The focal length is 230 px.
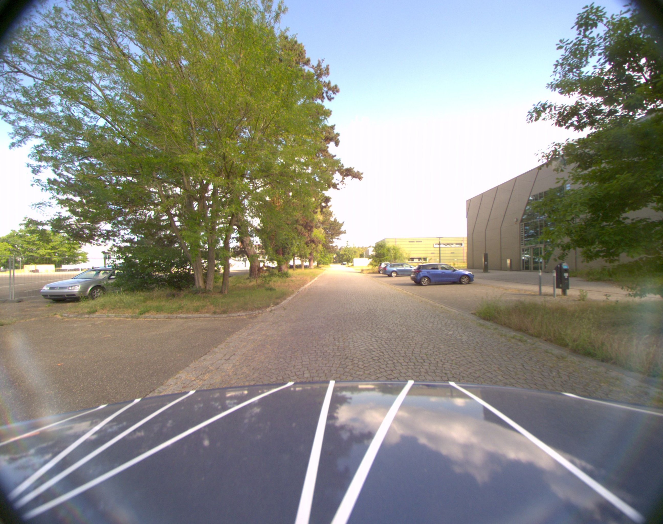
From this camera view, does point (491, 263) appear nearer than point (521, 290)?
No

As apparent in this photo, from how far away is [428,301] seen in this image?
10.3 meters

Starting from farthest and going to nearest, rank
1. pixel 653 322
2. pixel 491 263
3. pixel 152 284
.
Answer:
pixel 491 263, pixel 152 284, pixel 653 322

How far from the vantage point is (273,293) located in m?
11.2

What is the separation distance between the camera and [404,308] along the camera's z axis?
8507 mm

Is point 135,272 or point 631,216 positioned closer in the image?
point 631,216

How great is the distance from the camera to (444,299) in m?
10.7

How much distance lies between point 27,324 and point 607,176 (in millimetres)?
15431

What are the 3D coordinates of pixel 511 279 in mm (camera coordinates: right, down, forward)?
(13239, 1104, 17204)

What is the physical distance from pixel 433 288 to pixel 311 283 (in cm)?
887

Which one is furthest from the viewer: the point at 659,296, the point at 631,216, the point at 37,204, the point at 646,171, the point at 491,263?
the point at 491,263

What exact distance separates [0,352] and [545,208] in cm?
1155

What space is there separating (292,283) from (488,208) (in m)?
27.0

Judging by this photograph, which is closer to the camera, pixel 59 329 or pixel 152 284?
pixel 59 329

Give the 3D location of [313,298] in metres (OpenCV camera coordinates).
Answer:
(-0.93, 1.64, 11.23)

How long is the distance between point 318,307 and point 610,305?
31.1 feet

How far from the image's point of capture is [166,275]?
30.7 feet

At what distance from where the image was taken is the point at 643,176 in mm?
4082

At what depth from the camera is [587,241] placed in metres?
4.62

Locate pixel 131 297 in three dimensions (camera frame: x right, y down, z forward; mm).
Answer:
(-7551, 1228, 8737)

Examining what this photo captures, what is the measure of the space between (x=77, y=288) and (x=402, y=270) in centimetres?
2353

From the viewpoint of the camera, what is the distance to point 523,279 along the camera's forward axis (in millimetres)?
16617

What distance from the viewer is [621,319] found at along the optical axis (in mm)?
5648
